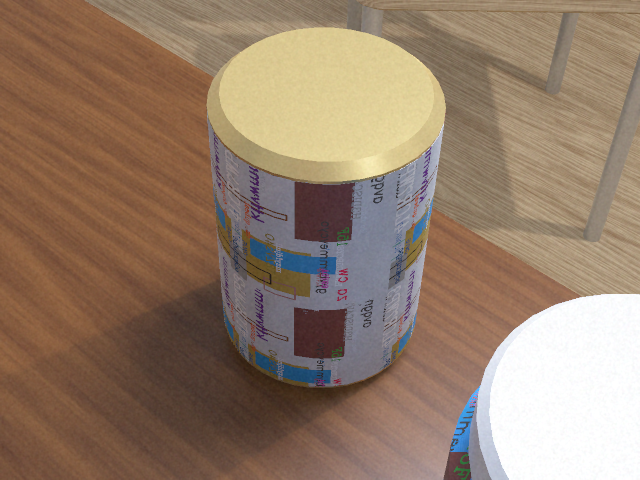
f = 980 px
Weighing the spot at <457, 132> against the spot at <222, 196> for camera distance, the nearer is the spot at <222, 196>.
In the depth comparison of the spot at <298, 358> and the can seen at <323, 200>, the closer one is the can seen at <323, 200>.
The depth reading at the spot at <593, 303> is 18.9 cm.
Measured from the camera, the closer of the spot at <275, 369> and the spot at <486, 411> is the spot at <486, 411>.
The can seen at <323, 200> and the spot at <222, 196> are 4.1 cm apart.
